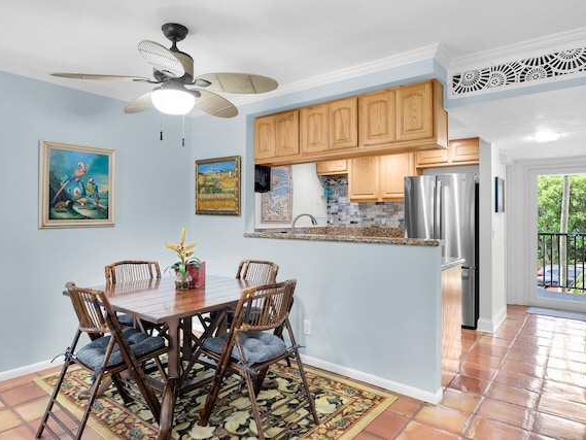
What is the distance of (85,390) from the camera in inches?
105

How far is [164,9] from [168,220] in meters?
2.27

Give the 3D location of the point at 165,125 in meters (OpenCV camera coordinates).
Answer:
(-1.30, -0.97, 3.92)

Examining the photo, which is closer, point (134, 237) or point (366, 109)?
point (366, 109)

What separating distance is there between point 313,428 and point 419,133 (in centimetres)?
206

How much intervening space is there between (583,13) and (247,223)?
287cm

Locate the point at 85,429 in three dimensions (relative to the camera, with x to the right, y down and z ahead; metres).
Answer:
(-1.19, 1.20, 2.21)

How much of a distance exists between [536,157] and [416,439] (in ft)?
14.3

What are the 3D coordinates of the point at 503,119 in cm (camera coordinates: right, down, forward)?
(170, -82, 313)

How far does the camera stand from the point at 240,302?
2.02 meters

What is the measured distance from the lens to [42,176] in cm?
307

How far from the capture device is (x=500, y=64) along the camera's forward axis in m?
2.67

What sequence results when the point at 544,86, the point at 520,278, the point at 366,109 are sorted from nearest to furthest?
the point at 544,86 < the point at 366,109 < the point at 520,278

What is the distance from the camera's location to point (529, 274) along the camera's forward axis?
531cm

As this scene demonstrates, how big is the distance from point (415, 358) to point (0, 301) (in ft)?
9.93

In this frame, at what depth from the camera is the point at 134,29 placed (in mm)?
2384

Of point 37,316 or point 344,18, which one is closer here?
point 344,18

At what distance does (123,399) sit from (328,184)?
4004mm

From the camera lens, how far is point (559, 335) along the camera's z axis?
397cm

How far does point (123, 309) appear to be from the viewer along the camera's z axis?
210 cm

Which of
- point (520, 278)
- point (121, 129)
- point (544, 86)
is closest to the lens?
point (544, 86)

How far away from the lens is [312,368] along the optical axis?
3073 millimetres

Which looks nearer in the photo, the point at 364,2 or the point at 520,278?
the point at 364,2
